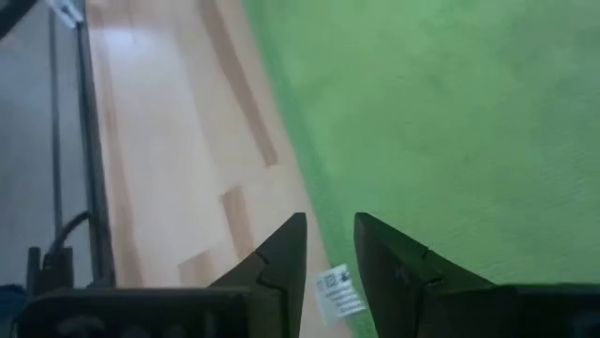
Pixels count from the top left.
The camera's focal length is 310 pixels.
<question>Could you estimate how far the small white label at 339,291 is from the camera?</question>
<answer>144 millimetres</answer>
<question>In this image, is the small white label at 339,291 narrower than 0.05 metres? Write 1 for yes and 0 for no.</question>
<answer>1</answer>
